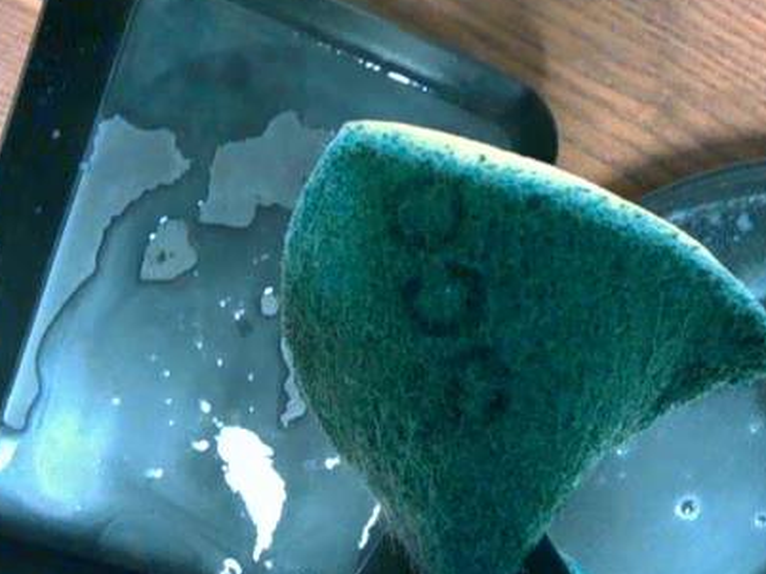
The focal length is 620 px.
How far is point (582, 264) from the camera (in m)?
0.069
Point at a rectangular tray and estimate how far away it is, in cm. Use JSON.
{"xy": [202, 69], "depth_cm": 25.6}
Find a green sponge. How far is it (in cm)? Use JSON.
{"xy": [517, 315], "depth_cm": 6.8}
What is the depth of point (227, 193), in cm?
26.4
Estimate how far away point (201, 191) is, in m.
0.262
